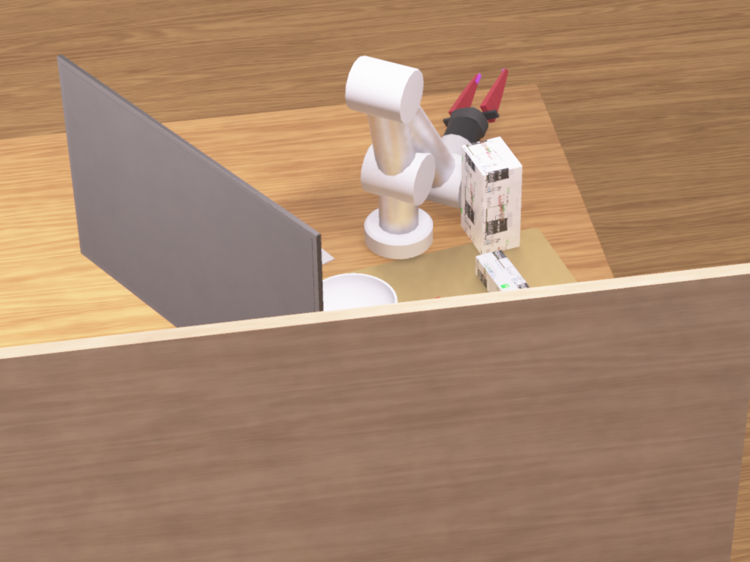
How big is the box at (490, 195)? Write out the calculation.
Real size: about 18.0 cm
Edge pixels: (490, 252), (492, 139)
Size in pixels = sqrt((492 - 490)^2 + (252 - 139)^2) = 113 px
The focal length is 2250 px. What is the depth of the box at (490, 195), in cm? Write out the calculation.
Depth = focal length * real size / size in pixels = 2250 * 18.0 / 113 = 358.4 cm
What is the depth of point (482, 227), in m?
3.543
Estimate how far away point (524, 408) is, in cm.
283.4
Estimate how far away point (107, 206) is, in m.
3.323
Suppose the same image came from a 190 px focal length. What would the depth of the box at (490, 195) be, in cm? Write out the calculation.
Depth = focal length * real size / size in pixels = 190 * 18.0 / 113 = 30.3 cm
